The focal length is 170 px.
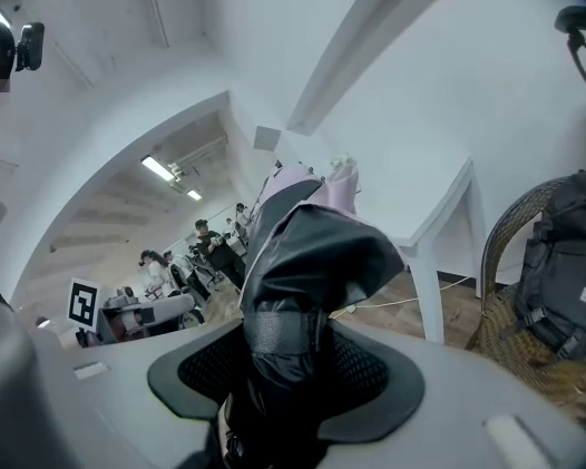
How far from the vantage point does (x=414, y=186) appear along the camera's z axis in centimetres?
59.0

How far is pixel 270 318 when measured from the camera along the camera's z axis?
9.1 cm

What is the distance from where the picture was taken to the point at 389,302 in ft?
3.510

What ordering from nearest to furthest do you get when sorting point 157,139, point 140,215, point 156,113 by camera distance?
point 156,113 < point 157,139 < point 140,215

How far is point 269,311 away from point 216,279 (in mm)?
5967

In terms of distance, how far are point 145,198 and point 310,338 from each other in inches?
247.11

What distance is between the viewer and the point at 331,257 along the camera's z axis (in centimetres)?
9.9

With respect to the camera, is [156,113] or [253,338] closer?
[253,338]

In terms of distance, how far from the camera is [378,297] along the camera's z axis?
3.840 ft

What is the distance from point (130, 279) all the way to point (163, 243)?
6.121 feet

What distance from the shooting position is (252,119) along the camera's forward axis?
120.6 centimetres

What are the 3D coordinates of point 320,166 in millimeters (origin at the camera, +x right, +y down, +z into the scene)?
(230, -563, 1337)

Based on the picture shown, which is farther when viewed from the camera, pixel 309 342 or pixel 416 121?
pixel 416 121

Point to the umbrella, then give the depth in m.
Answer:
(314, 256), 0.097 m

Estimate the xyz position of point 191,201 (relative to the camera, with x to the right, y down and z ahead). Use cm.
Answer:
(-350.9, -118.0, 516.2)

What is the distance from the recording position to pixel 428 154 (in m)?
0.633

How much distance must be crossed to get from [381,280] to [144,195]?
19.893ft

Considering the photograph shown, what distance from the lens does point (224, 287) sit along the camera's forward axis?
407.5 cm
